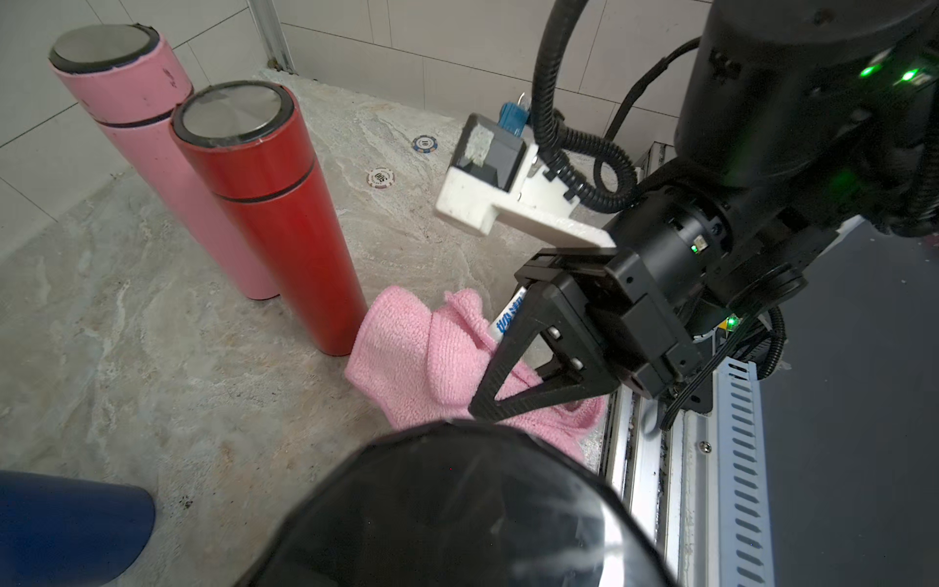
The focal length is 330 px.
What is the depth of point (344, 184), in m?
0.466
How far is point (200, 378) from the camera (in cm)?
32.4
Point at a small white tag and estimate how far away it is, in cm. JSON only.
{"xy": [500, 325], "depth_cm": 18.4}
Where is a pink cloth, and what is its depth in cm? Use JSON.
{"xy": [422, 353], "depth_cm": 18.5}
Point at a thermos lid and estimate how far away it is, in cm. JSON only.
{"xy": [233, 113], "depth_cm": 16.8}
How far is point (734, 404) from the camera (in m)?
0.320
